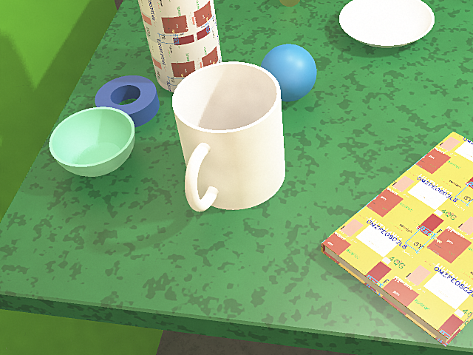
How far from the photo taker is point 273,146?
1.753 ft

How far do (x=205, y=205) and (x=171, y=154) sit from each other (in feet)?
0.354

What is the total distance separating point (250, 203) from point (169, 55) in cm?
18.4

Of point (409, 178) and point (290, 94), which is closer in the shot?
point (409, 178)

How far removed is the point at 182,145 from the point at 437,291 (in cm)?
23.7

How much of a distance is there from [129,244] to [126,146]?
0.312 ft

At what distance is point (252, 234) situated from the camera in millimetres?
546

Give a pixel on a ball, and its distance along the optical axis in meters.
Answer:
[291,70], 0.616 meters

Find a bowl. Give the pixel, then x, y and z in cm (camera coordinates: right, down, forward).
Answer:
(386, 21), at (17.4, -18.0, 73.0)

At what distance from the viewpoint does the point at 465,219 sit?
20.41 inches

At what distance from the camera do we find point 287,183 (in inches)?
22.91

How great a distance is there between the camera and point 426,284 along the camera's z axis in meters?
0.481

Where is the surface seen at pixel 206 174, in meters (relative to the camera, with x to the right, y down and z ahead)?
(-0.026, -0.003, 0.540)

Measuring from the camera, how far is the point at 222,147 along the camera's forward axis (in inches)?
20.04

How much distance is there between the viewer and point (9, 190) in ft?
2.663

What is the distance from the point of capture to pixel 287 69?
0.616m

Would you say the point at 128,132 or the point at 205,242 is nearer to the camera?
the point at 205,242

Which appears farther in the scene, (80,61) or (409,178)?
(80,61)

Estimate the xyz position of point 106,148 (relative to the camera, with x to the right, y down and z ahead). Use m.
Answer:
(-0.130, -0.029, 0.632)
